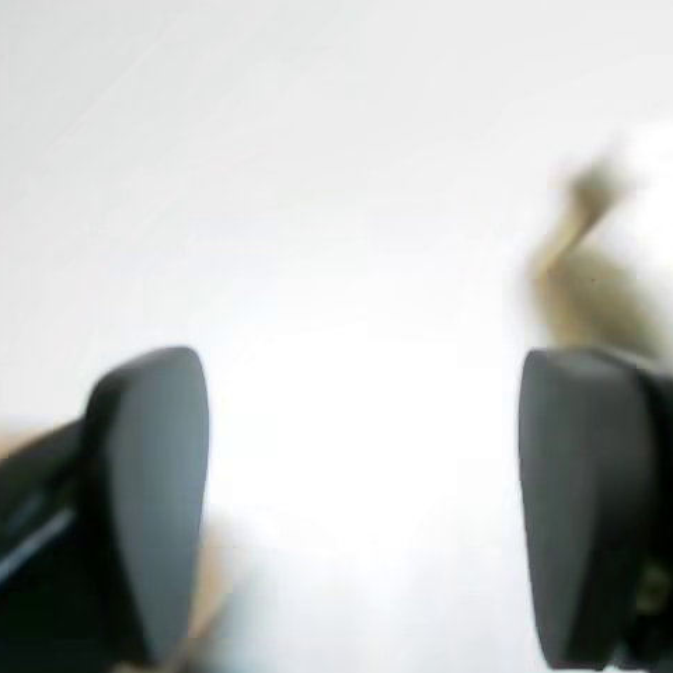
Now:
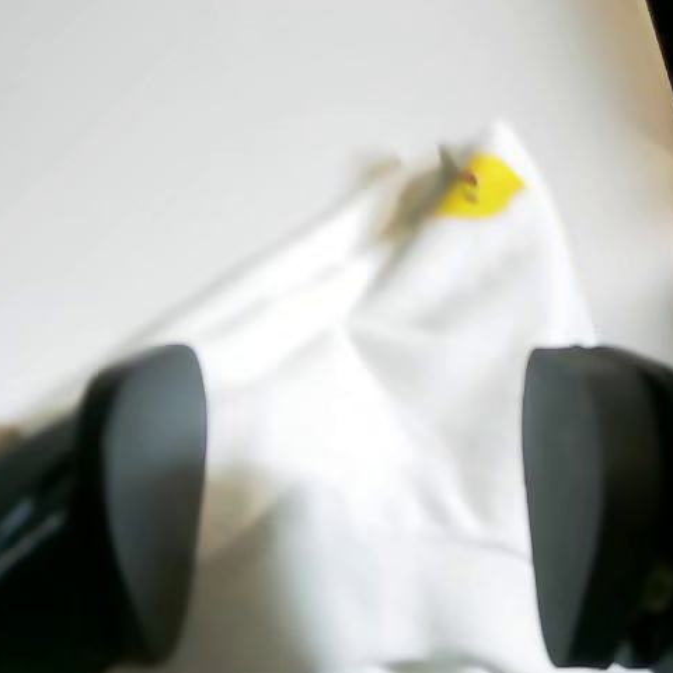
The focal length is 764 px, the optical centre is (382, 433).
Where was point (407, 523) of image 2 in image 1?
out of view
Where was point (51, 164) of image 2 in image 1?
[570, 53]
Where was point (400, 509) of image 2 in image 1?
out of view
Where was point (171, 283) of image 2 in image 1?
[631, 120]
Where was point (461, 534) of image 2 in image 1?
out of view
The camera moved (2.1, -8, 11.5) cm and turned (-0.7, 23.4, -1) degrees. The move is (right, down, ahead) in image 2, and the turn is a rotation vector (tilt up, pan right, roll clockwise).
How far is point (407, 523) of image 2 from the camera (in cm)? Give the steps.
Same point in image 1: out of view, so can't triangulate
Estimated depth ≈ 15.8 cm
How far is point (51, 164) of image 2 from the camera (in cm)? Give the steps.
Same point in image 1: (570, 53)
Lens distortion: small
Without the rotation = (570, 53) rotated by (0.7, -23.4, 1) degrees = (260, 48)
Disparity in x = 260 − 51 = 209 px
Pixels from centre = 260 − 382 = -122 px
Depth = (focal length × move right − pixels from centre × move ahead) / disparity = (764 × 2.1 − (-122) × 11.5) / 209 = (1604.4 − (-1403)) / 209 = 3007.4 / 209 = 14.4 cm
